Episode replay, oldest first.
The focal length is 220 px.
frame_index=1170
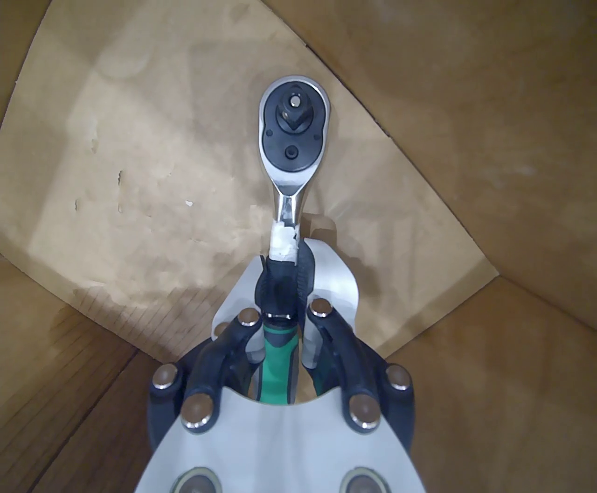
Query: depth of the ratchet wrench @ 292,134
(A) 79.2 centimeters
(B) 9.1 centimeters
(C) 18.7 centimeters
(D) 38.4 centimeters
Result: B
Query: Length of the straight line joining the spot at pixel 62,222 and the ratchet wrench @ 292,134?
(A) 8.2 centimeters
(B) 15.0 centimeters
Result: B
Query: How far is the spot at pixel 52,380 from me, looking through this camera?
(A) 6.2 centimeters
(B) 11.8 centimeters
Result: B
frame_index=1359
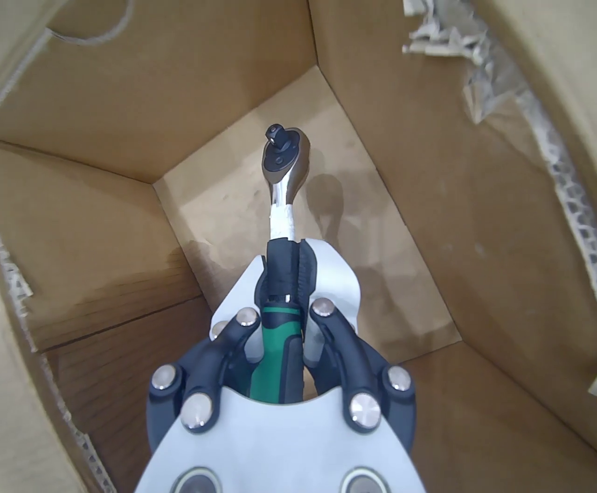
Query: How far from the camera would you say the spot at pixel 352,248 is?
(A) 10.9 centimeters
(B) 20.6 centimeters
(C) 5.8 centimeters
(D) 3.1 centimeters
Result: B
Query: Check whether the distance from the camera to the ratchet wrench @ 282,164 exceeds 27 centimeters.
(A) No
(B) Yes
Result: A
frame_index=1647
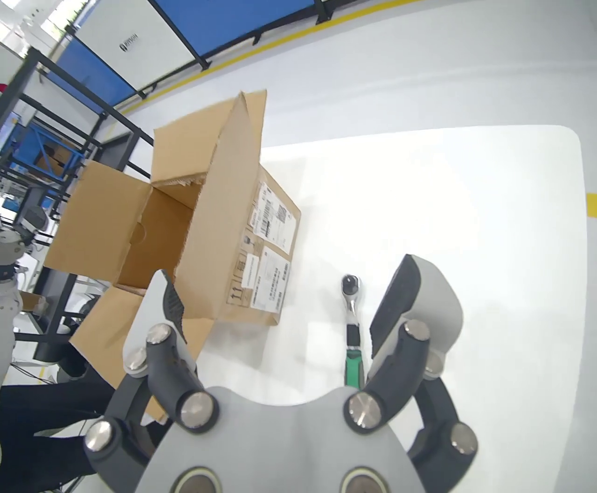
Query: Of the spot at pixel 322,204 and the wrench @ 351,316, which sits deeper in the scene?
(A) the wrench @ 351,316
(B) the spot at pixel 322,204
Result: B
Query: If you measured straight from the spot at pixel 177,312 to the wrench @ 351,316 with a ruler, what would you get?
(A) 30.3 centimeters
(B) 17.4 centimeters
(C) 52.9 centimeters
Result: A
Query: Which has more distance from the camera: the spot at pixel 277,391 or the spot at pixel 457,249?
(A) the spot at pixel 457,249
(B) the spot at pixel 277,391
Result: B
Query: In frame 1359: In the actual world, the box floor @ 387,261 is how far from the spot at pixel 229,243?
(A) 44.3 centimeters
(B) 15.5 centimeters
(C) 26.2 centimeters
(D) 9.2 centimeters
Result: B
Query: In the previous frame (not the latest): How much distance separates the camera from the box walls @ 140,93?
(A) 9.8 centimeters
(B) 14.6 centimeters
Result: B
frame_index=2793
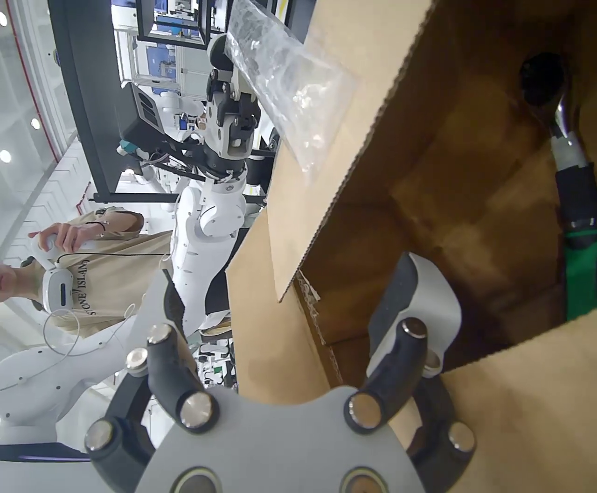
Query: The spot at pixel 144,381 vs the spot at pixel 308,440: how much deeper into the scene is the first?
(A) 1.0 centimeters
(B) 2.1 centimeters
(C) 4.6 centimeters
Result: B
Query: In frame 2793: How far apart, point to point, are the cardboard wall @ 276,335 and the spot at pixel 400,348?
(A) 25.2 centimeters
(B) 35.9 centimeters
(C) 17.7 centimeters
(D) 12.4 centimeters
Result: D
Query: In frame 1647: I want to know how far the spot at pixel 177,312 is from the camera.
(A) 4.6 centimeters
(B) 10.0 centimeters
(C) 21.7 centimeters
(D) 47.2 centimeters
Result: B
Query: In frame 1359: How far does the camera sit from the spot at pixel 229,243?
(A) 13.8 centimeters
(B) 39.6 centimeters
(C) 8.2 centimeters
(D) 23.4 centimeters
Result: D
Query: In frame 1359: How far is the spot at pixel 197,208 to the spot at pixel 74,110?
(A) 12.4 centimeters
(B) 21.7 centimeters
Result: A
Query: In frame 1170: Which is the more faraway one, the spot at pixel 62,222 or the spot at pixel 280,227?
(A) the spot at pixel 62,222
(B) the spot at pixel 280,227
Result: A
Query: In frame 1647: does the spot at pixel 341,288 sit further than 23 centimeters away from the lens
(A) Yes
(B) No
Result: A
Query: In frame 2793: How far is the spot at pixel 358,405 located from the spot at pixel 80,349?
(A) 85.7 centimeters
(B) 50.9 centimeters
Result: B
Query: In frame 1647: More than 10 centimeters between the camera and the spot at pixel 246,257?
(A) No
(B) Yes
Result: B
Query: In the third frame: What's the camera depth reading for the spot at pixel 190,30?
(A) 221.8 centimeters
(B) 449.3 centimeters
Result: A
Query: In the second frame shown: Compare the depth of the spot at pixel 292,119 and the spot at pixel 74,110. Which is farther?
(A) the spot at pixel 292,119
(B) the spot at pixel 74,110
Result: A
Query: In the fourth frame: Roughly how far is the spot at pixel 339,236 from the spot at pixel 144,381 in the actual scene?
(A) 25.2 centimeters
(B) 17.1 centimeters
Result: B
